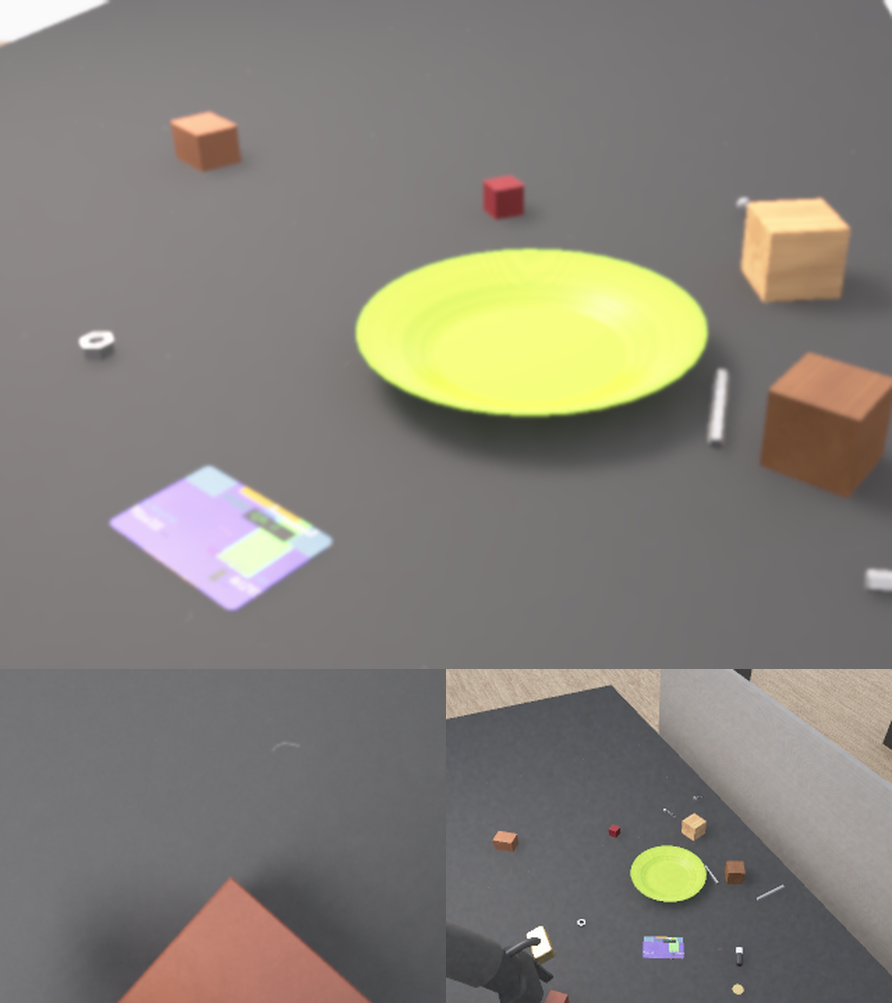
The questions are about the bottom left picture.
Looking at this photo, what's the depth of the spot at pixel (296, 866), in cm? It's about 18.0 cm away.
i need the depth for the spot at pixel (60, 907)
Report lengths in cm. 17.2 cm, roughly.
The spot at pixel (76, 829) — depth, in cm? The camera is 17.6 cm from the spot at pixel (76, 829).
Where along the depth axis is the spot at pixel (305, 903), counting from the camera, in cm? 17.8 cm.
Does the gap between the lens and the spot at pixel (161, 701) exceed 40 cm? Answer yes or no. no
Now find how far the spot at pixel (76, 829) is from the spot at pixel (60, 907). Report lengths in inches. Around 0.7 in.
